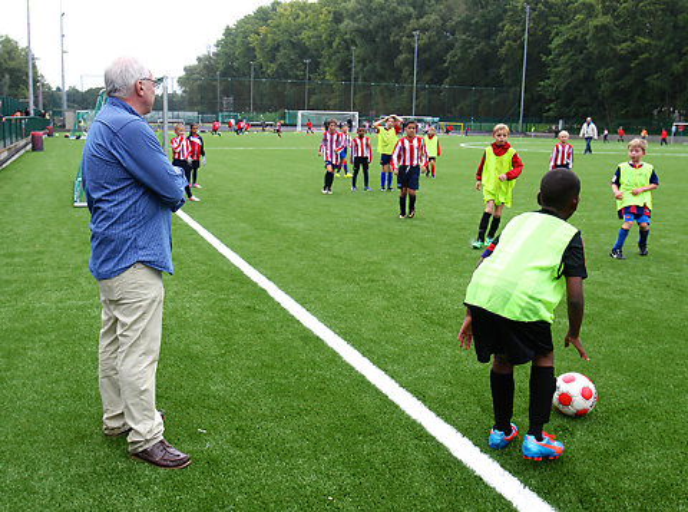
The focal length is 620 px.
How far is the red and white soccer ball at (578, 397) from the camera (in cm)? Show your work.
Edges: (575, 372), (575, 417)
Actual size ≈ 28.7 cm
Size in the image = 417 - 372 = 45 px
Depth = focal length * actual size / size in the image = 620 * 28.7 / 45 = 395.4 cm
